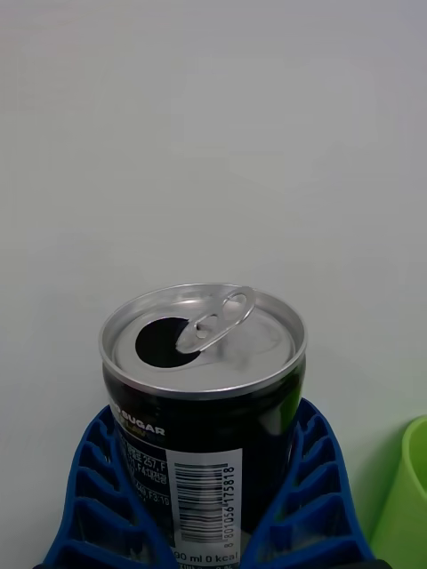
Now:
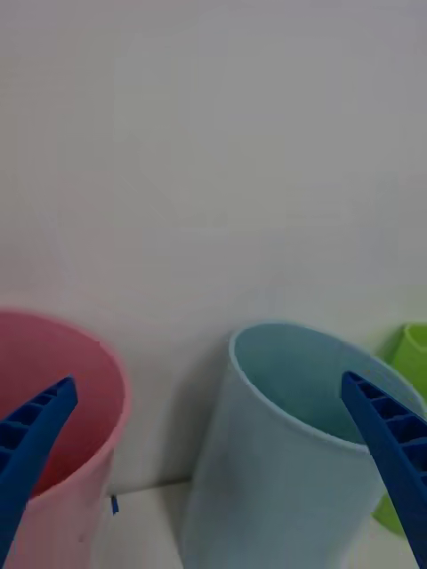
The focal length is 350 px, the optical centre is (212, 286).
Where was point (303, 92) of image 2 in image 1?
[76, 129]
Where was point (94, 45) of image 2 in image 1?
out of view
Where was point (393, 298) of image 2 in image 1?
[377, 395]
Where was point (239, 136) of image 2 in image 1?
out of view
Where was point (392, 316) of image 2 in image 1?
[382, 417]
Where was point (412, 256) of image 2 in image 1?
[394, 333]
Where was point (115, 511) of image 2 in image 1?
out of view
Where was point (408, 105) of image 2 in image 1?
[315, 104]
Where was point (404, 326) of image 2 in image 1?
[408, 425]
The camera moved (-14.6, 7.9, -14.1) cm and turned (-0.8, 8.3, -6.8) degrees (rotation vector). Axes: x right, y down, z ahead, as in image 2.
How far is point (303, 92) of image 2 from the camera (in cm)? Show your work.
Same point in image 1: (76, 129)
Lens distortion: small
With the camera's turn undone = (76, 129) rotated by (0.8, -8.3, 6.8) degrees = (35, 93)
Parallax in x = 35 − 303 = -268 px
Pixels from centre = 35 − 212 = -177 px
Depth = (focal length × move right − pixels from centre × move ahead) ÷ parallax = (350 × (-14.6) − (-177) × (-14.1)) ÷ (-268) = (-5110 − 2495.7) ÷ (-268) = -7605.7 ÷ (-268) = 28.4 cm
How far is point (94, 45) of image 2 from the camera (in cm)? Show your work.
Same point in image 1: out of view, so can't triangulate
Depth ≈ 21.8 cm
